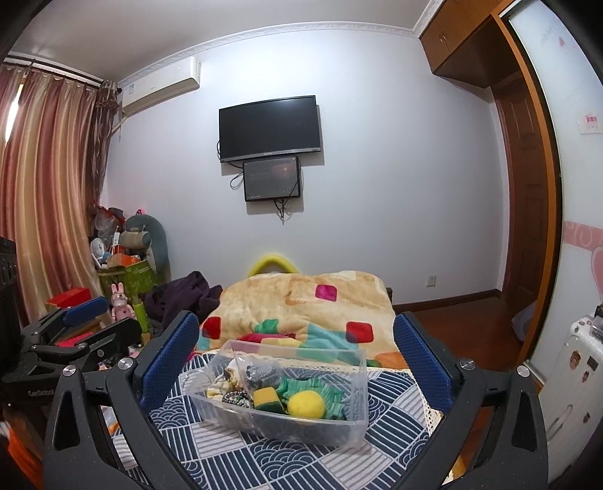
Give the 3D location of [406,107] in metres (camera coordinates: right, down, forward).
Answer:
(0.860, -1.098, 1.395)

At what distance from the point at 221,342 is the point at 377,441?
2.093 feet

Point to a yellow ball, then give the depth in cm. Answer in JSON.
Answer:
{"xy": [306, 404], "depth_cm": 24.3}

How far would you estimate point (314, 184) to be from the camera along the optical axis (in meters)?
1.586

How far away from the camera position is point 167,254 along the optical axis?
5.561 feet

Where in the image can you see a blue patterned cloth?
[376,460]

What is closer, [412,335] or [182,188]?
[412,335]

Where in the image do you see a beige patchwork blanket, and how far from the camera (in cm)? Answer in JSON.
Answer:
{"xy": [320, 298], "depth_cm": 86.0}

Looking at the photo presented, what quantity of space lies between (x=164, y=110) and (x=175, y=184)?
0.726 metres

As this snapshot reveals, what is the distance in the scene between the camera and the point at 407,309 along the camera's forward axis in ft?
5.592

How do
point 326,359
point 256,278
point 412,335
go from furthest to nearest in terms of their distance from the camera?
1. point 256,278
2. point 326,359
3. point 412,335

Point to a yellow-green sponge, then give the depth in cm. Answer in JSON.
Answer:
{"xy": [266, 398], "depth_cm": 25.3}

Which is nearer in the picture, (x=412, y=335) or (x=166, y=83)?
(x=412, y=335)

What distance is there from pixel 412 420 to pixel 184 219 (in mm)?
1872

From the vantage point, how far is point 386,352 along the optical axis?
55.1cm

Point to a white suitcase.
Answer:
(568,377)

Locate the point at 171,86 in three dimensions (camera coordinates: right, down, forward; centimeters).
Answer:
(-102.8, -136.4, 137.7)

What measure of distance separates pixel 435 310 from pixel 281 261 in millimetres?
1360

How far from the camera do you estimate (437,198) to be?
152.2 centimetres

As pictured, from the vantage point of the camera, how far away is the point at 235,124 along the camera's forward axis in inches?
57.82

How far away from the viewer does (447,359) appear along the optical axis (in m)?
0.074

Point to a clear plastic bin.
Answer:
(354, 426)

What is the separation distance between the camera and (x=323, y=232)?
5.424 ft
